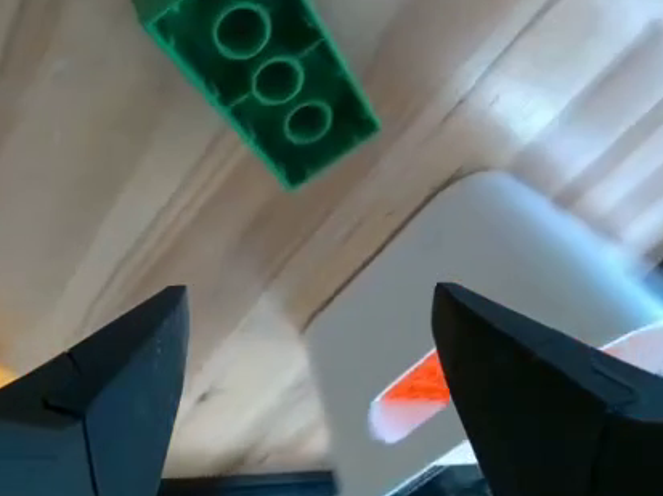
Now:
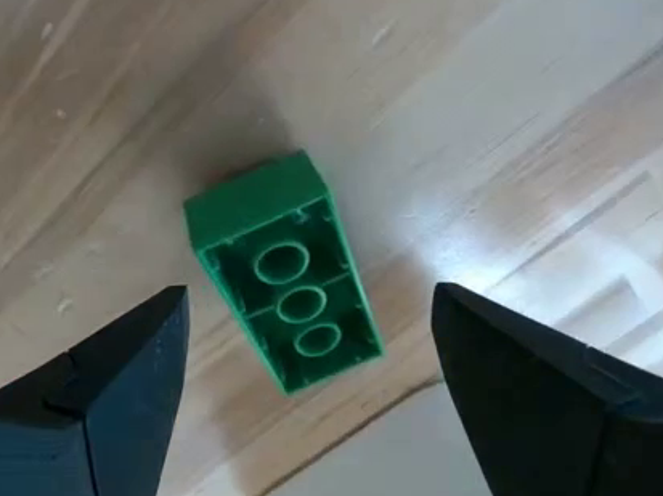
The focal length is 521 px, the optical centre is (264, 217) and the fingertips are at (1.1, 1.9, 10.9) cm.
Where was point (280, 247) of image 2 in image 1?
[234, 11]
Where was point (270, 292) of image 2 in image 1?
[244, 73]
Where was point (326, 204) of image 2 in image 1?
out of view
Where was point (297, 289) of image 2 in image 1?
[268, 63]
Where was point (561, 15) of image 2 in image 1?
out of view
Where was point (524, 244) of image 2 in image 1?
out of view
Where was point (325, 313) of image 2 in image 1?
[306, 89]
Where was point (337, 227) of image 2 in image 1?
out of view
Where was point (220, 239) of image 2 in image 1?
[166, 8]
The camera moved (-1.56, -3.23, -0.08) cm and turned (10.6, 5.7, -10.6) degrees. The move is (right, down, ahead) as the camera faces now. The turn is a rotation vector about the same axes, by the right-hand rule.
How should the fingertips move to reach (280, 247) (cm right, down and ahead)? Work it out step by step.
Same point in image 1: (234, 11)
Lens distortion: small
Without the rotation = (234, 11) rotated by (-10.6, -5.7, 10.6) degrees = (213, 108)
Shift in y = 108 - 247 = -139 px
Pixels from centre = 108 - 217 = -109 px
Depth = (focal length * move down - pixels from centre * move ahead) / shift = (521 * (-3.23) - (-109) * (-0.08)) / (-139) = (-1682.83 - 8.72) / (-139) = -1691.55 / (-139) = 12.2 cm
Right of the camera = (x - centre x) * depth / focal length = (280 - 264) * 12.2 / 521 = 0.4 cm
Down from the camera = (y - centre y) * depth / focal length = (247 - 217) * 12.2 / 521 = 0.7 cm
Offset = (right, down, depth) - fingertips = (0.4, 0.7, 12.2) - (1.1, 1.9, 10.9) = (-0.7, -1.2, 1.3) cm
Between the fingers? no
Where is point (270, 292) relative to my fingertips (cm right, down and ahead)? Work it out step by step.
Same point in image 1: (244, 73)
Lens distortion: small
Without the rotation = (244, 73) rotated by (-10.6, -5.7, 10.6) degrees = (211, 166)
Shift in y = 166 - 292 = -126 px
Pixels from centre = 166 - 217 = -51 px
Depth = (focal length * move down - pixels from centre * move ahead) / shift = (521 * (-3.23) - (-51) * (-0.08)) / (-126) = (-1682.83 - 4.08) / (-126) = -1686.91 / (-126) = 13.4 cm
Right of the camera = (x - centre x) * depth / focal length = (270 - 264) * 13.4 / 521 = 0.2 cm
Down from the camera = (y - centre y) * depth / focal length = (292 - 217) * 13.4 / 521 = 1.9 cm
Offset = (right, down, depth) - fingertips = (0.2, 1.9, 13.4) - (1.1, 1.9, 10.9) = (-0.9, 0.0, 2.5) cm
Between the fingers? no
